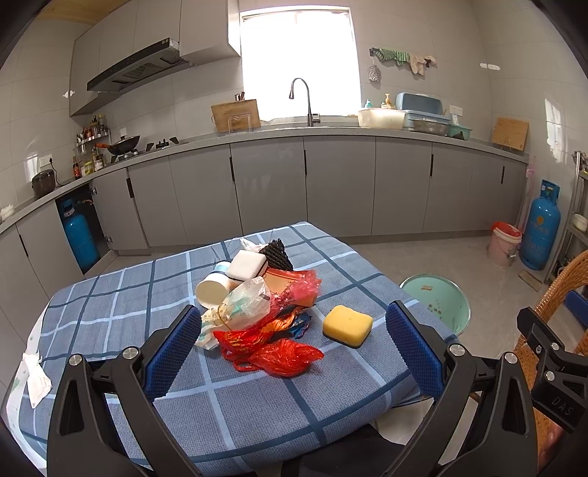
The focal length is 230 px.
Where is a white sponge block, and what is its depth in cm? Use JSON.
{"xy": [246, 265], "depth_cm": 37.1}
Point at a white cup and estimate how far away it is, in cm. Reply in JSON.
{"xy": [211, 290], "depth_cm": 37.7}
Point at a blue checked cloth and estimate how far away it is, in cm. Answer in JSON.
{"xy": [121, 323], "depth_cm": 34.7}
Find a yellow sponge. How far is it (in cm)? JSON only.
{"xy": [347, 326], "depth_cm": 30.9}
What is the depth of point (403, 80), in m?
1.37
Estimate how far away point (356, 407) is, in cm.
21.8
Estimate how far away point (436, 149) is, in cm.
114.3
